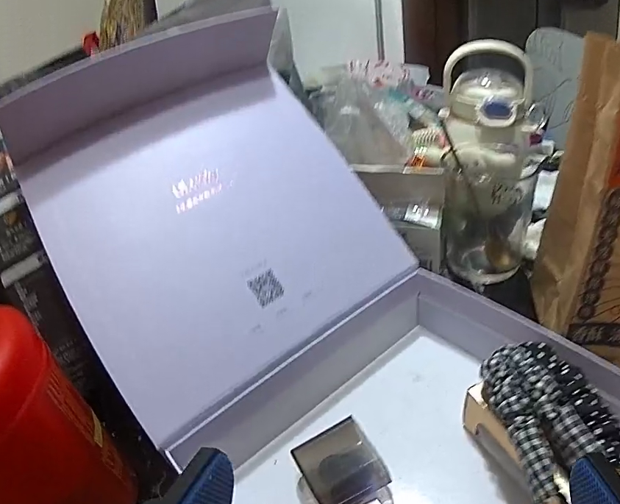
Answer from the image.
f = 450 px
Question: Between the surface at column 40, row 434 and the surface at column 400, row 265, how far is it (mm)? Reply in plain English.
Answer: Approximately 262 millimeters.

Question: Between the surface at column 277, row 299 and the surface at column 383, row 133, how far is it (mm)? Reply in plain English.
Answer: Approximately 226 millimeters.

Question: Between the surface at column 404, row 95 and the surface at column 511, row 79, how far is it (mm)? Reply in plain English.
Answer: Approximately 315 millimeters.

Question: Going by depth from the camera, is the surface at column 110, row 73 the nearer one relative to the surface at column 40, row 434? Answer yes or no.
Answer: No.

